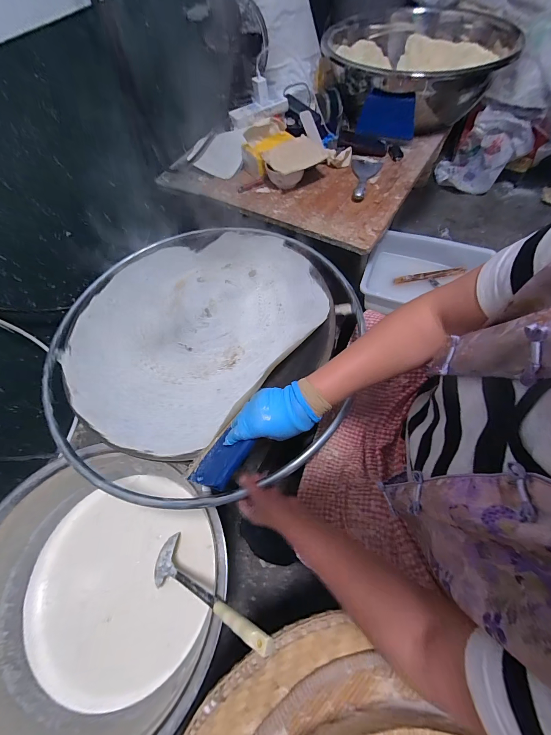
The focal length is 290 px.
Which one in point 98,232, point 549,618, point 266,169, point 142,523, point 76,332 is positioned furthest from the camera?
point 98,232

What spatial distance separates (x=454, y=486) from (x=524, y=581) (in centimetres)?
6.9

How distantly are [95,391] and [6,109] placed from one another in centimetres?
69.4

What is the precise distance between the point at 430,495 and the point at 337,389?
0.543ft

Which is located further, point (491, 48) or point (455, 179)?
point (455, 179)

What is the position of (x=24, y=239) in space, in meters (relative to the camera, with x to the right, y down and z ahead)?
(-0.675, -0.348, 0.796)

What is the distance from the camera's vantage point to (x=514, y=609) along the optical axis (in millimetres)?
198

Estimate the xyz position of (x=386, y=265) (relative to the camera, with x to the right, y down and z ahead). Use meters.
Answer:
(0.376, -0.348, 0.959)

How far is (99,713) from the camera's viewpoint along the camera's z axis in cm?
58.3

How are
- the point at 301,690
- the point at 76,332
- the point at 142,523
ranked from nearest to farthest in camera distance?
the point at 301,690 < the point at 76,332 < the point at 142,523

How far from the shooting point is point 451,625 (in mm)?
289

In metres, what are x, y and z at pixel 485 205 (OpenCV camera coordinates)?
(1.204, -0.928, 1.598)

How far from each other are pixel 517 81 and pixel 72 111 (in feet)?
5.662

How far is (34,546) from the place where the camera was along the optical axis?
2.355ft

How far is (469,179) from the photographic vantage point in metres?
1.518

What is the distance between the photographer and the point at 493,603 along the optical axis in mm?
215

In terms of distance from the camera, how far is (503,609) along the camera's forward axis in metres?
0.206

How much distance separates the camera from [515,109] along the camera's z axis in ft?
3.993

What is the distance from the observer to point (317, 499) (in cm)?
53.7

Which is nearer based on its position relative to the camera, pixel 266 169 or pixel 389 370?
pixel 389 370

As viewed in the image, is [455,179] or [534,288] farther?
[455,179]

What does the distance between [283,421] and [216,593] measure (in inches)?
16.11

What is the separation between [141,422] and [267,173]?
0.776 meters
